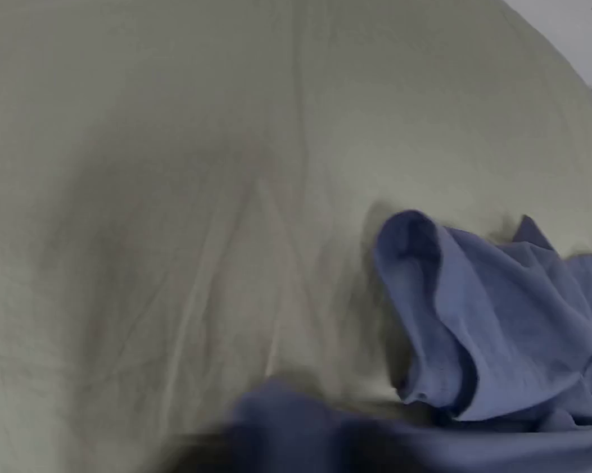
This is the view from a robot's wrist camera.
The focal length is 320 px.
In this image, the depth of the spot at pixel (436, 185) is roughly 19 centimetres.
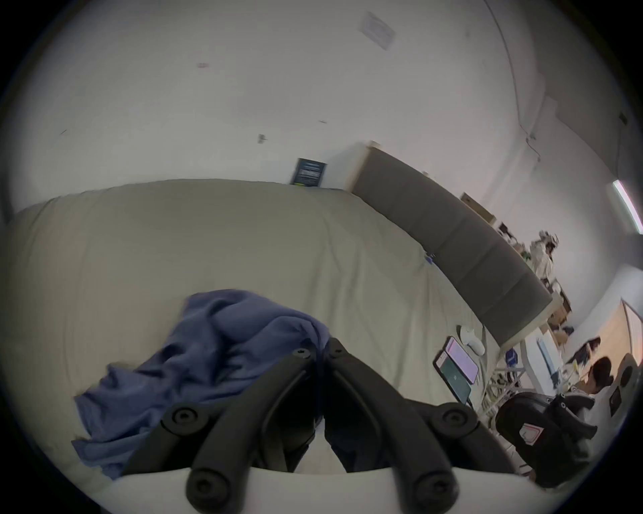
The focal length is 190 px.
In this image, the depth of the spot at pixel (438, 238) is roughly 65 centimetres.
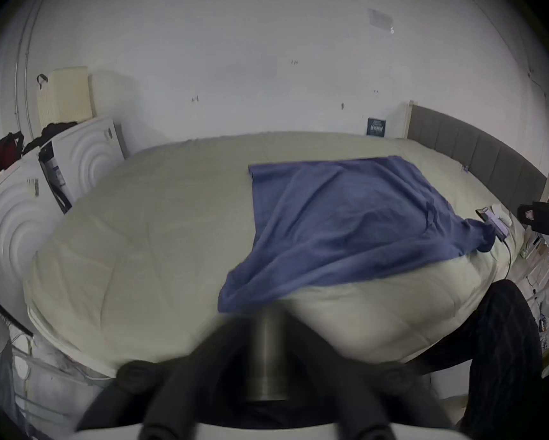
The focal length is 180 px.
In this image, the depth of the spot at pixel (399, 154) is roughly 72 centimetres.
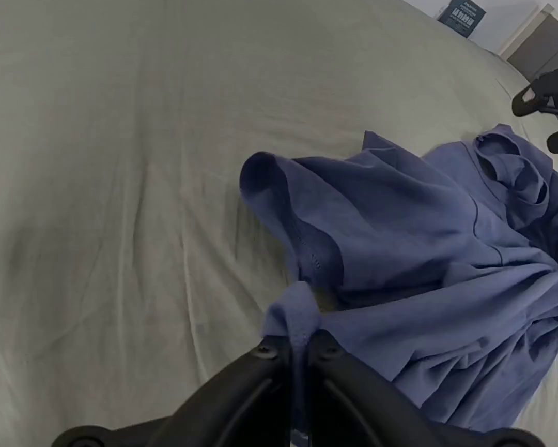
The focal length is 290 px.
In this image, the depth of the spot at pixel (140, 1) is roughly 23 centimetres.
